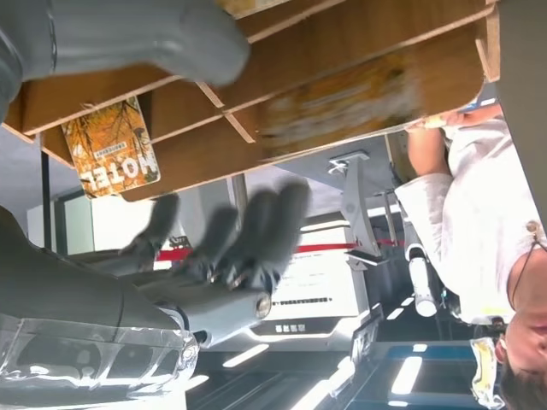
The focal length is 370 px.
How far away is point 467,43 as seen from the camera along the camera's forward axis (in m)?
0.15

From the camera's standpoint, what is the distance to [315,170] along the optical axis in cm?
331.3

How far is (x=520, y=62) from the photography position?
10.87 inches

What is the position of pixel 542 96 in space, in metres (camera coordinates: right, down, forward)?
(0.178, -0.073, 0.262)

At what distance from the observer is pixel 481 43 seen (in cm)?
14.1

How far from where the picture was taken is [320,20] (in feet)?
0.47

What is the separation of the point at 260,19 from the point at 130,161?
9.3 cm

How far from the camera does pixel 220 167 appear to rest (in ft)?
0.60

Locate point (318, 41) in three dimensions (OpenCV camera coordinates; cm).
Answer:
(1.7, -6.2, 14.1)

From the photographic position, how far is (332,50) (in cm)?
13.8

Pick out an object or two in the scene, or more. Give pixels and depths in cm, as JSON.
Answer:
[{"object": "orange room key card", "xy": [114, 146], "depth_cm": 17.8}]

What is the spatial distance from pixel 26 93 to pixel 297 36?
0.14 meters

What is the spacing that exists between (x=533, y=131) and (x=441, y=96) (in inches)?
5.94

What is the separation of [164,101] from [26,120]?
0.234ft

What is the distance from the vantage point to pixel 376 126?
0.384 ft
